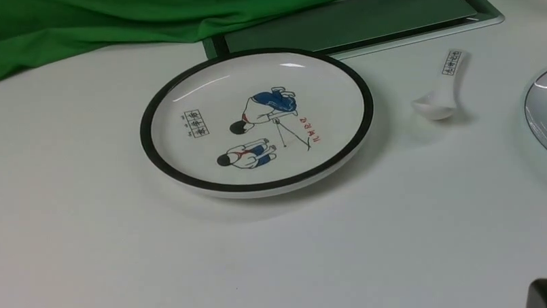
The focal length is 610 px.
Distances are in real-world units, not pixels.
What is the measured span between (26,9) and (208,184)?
321 millimetres

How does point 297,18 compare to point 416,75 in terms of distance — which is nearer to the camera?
point 416,75

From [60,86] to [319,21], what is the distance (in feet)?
0.870

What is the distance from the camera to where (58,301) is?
420mm

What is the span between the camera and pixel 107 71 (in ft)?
2.064

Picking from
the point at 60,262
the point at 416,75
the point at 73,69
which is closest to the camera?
the point at 60,262

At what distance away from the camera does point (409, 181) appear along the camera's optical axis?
0.457m

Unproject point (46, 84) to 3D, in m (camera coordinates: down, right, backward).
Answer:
(-0.067, -0.217, -0.623)

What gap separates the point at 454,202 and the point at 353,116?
0.114m

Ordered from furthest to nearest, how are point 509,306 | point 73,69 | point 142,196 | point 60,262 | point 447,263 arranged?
point 73,69
point 142,196
point 60,262
point 447,263
point 509,306

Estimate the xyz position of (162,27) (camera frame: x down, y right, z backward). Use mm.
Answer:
(-132, -115, -663)

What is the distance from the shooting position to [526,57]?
56.1 cm

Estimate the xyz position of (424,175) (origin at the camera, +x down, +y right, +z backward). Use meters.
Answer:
(0.017, 0.115, -0.460)

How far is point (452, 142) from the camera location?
1.587ft

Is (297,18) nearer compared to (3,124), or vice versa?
(3,124)

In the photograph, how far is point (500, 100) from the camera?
51.6 cm

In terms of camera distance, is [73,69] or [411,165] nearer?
[411,165]

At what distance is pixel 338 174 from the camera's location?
1.555 feet

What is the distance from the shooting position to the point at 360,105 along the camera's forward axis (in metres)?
0.502

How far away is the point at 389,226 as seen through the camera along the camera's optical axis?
426mm

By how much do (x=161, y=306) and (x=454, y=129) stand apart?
0.268 metres

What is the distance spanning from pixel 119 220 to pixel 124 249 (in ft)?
0.099

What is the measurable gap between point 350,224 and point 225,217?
0.093m
